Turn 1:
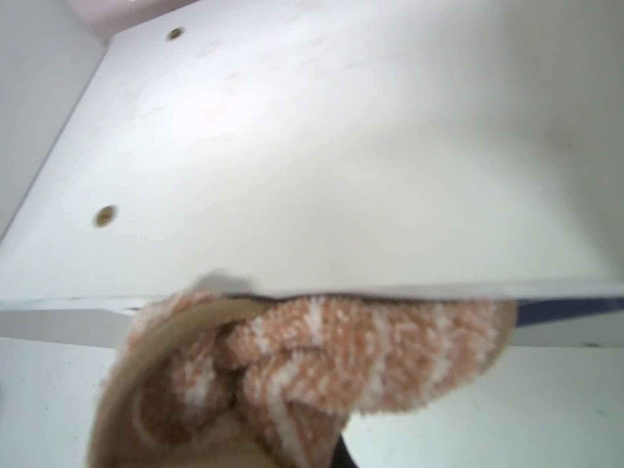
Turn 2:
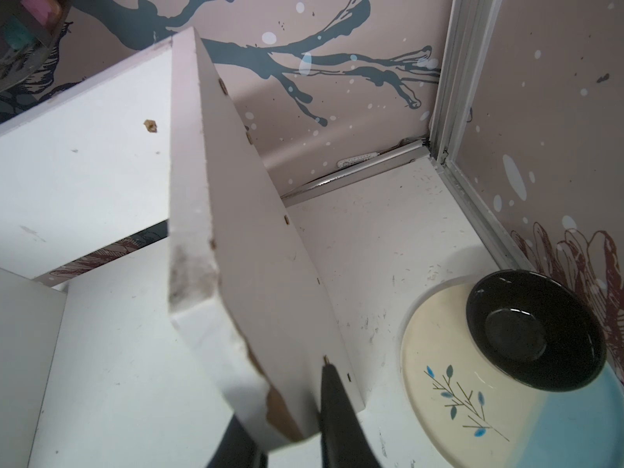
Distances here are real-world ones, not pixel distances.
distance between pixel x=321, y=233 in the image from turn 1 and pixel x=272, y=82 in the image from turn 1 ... 6 cm
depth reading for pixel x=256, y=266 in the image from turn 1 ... 6 cm
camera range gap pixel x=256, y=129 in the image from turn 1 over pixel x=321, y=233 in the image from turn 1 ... 2 cm
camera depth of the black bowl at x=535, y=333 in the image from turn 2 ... 33 cm
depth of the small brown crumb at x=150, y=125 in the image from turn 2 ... 12 cm
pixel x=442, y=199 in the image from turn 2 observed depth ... 46 cm
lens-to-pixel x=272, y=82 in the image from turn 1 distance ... 9 cm
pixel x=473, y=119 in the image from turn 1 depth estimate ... 7 cm
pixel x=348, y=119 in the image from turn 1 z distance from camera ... 8 cm
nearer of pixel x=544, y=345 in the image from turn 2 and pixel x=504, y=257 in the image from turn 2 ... Pixel x=544, y=345 in the image from turn 2
